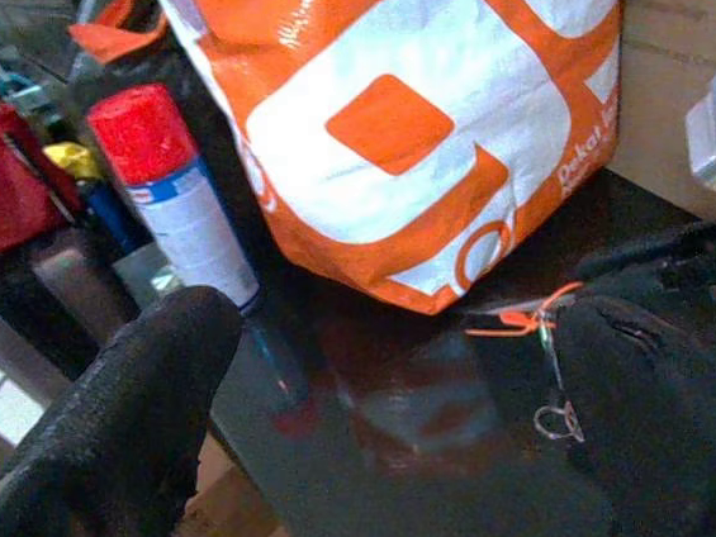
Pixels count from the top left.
> which of the surface at (190,191) and the surface at (668,380) does the camera see from farther away
Given the surface at (190,191) and the surface at (668,380), the farther one from the lens is the surface at (190,191).
> Find the depth of the surface at (371,356). Give it in metres.
The range from the camera to the surface at (371,356) is 0.398 metres.
> distance the surface at (668,380) and the surface at (190,191)
Give it in metres.
The real-world distance between the surface at (668,380) and the surface at (190,191) is approximately 0.373 metres.
> Tell me the distance from the viewpoint to the surface at (354,480). Give it in metres.
Relative to the camera, the surface at (354,480) sits at a depth of 0.329 metres.
> Taking the surface at (278,150) as the reference, how far behind it is the surface at (412,315) in depth? Give it in metres.
From the camera, the surface at (412,315) is more distant than the surface at (278,150) by 0.081 metres.
